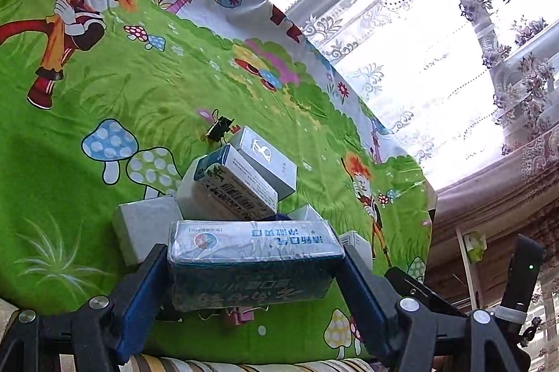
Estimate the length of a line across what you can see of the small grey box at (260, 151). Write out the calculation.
Actual size ≈ 8.9 cm
Opposite edges: (241, 129), (294, 190)
Size in the image = sqrt((294 - 241)^2 + (190 - 129)^2) = 81 px
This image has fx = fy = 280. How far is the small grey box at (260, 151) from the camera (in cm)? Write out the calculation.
Depth = focal length * actual size / size in the image = 280 * 8.9 / 81 = 30.8 cm
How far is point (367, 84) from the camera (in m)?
0.720
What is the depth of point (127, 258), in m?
0.167
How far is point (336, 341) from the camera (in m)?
0.286
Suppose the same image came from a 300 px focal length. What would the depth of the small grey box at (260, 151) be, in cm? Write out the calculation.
Depth = focal length * actual size / size in the image = 300 * 8.9 / 81 = 33.0 cm
